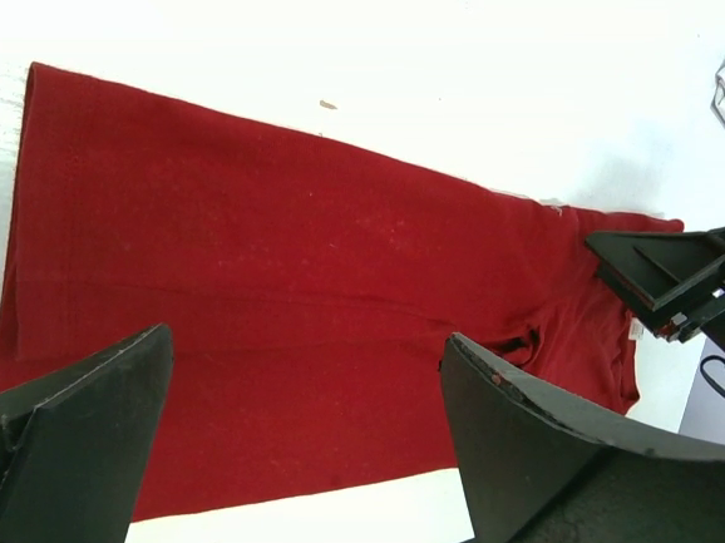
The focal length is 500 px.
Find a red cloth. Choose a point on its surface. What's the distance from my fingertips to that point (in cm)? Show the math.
Where the fingertips would meet: pixel (304, 341), depth: about 14.9 cm
Red cloth: pixel (274, 253), depth: about 28.2 cm
Forward = object depth - fingertip depth = 28.2 - 14.9 = 13.3 cm
Right of the fingertips: about -2.2 cm
Down from the fingertips: about -3.4 cm
Total distance = sqrt(forward^2 + right^2 + down^2) = sqrt(13.3^2 + (-2.2)^2 + (-3.4)^2) = 13.9 cm
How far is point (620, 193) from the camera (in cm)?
48.7
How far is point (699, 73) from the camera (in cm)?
52.1
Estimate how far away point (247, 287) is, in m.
0.277
